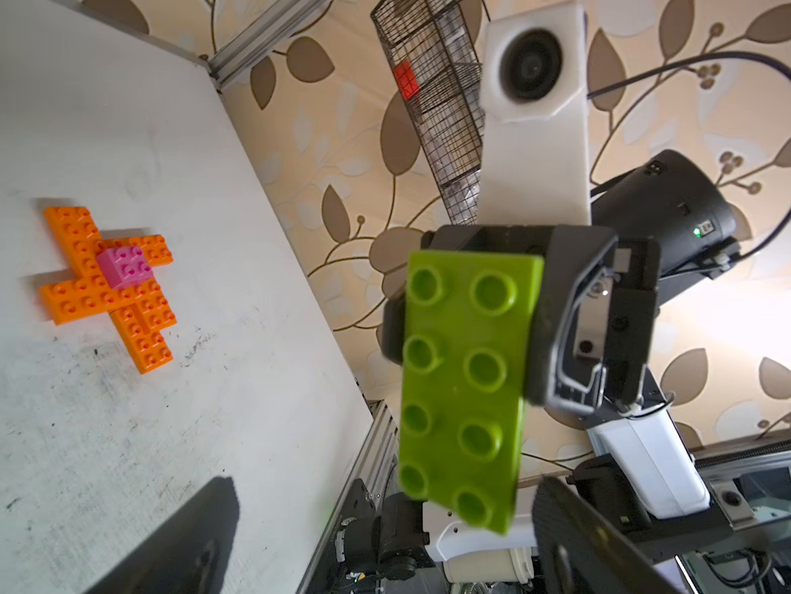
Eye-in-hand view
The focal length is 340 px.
Figure out whether the pink brick lies left or right of the hand.
[A] right
[B] left
B
the depth at the pink brick?
[A] 315 millimetres
[B] 622 millimetres
A
